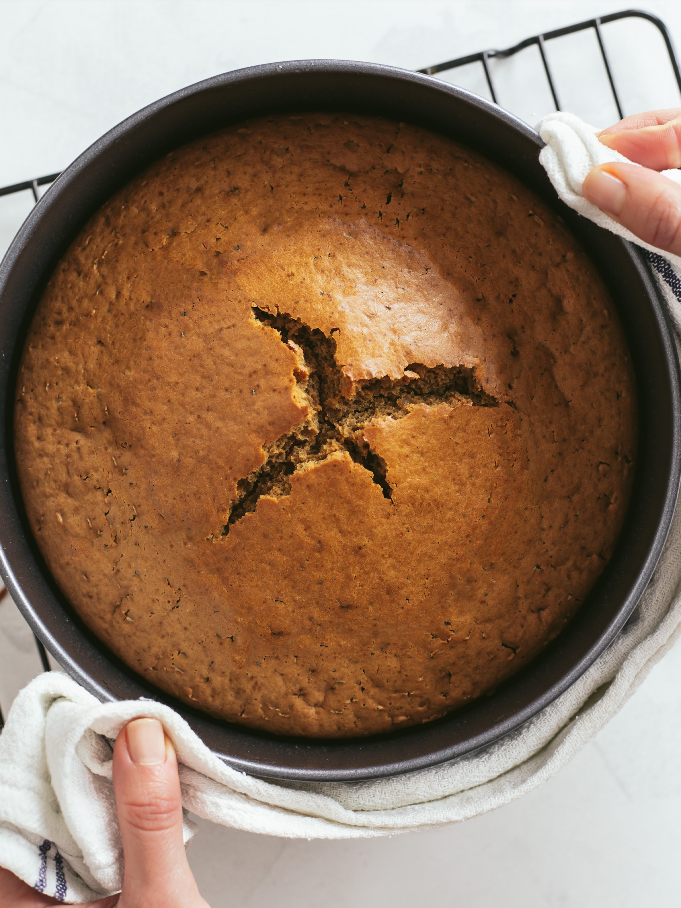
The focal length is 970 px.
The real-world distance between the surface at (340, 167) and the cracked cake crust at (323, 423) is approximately 9.2 centimeters.
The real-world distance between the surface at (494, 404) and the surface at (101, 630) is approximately 16.1 centimeters.
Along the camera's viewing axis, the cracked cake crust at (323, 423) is 31.9 centimeters out.
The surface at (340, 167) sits 33.7 centimeters from the camera.
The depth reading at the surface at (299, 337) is 32.3 centimeters.
